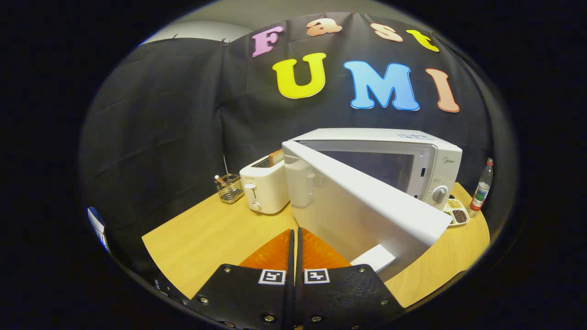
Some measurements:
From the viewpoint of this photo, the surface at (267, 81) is 71.0 cm away.
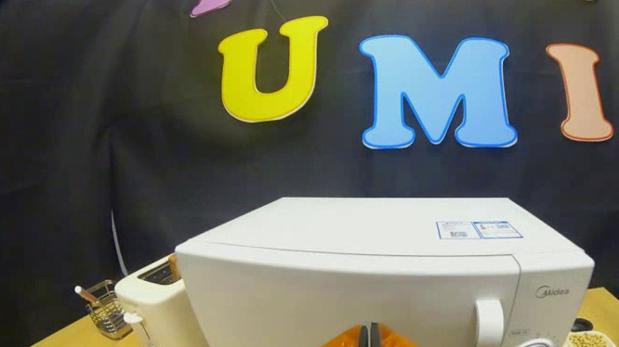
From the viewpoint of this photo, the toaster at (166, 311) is 34.1 cm away.
